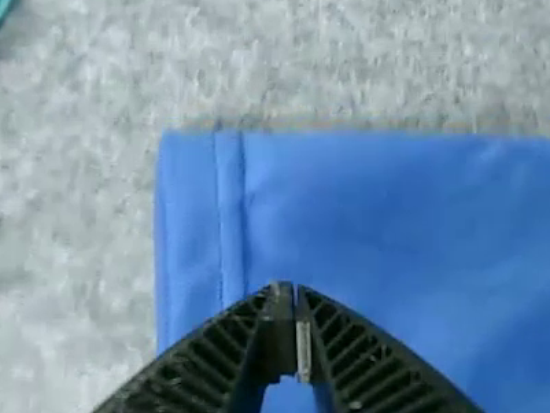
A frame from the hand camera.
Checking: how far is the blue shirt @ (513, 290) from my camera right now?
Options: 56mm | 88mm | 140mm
140mm
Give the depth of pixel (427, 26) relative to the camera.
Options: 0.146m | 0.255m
0.146m
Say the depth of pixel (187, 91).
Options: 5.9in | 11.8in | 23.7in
5.9in
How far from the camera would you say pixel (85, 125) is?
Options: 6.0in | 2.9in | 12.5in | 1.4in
6.0in
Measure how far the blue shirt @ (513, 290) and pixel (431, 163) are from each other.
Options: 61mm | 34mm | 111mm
34mm
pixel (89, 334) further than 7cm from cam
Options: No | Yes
Yes
